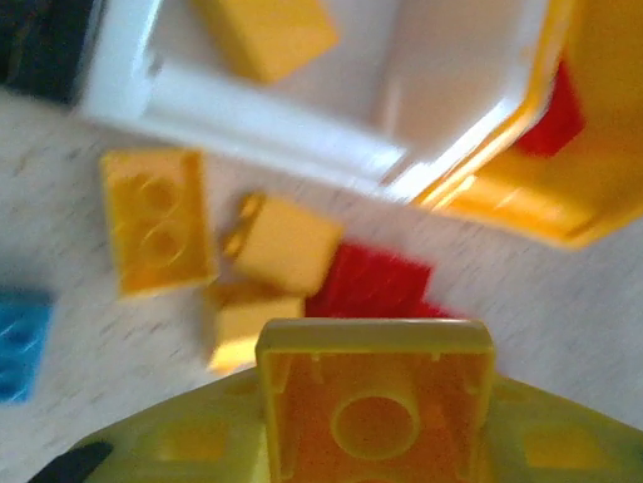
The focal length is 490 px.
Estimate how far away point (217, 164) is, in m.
0.191
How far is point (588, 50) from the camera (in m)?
0.275
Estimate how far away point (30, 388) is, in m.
0.152
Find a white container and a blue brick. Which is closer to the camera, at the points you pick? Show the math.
White container: pixel (436, 0), depth: about 19.7 cm
Blue brick: pixel (8, 320), depth: about 14.7 cm
Depths: 14.7 < 19.7
Closer to the camera: blue brick
